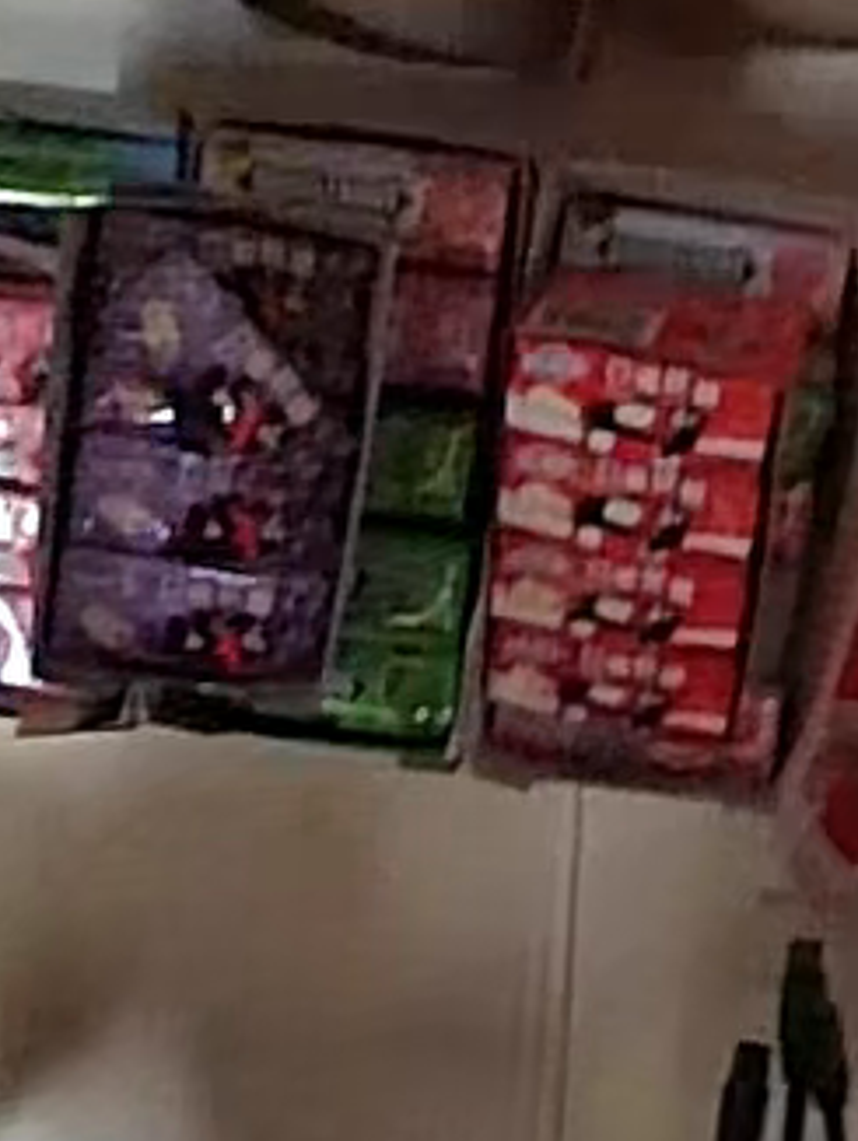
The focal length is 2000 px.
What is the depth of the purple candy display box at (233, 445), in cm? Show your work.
Opposite edges: (233, 204), (183, 686)
True size ≈ 12.2 cm
Size in the image = √((233 - 183)² + (686 - 204)²) = 485 px
Depth = focal length × true size / size in the image = 2000 × 12.2 / 485 = 50.3 cm
